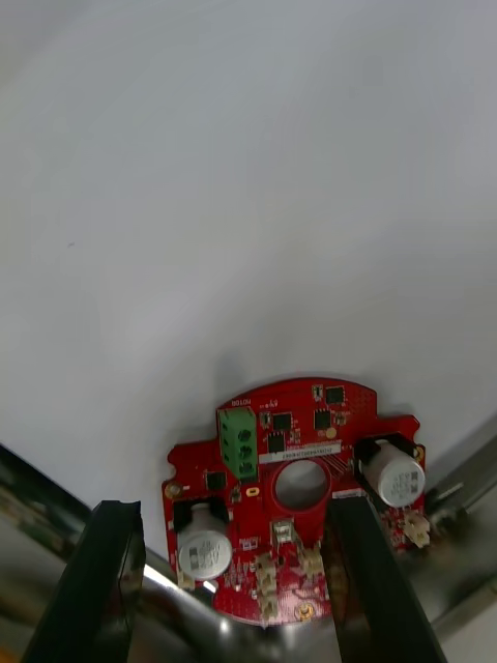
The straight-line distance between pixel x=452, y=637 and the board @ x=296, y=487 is 3.0 inches.
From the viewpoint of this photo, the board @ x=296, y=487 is 5.5 inches away.
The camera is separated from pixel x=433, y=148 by 4.6 inches.
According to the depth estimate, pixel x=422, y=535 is 5.5 inches from the camera.
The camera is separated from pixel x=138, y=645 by 5.6 inches.
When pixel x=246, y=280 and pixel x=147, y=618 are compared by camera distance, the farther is pixel x=147, y=618.
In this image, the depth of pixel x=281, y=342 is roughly 5.0 inches.
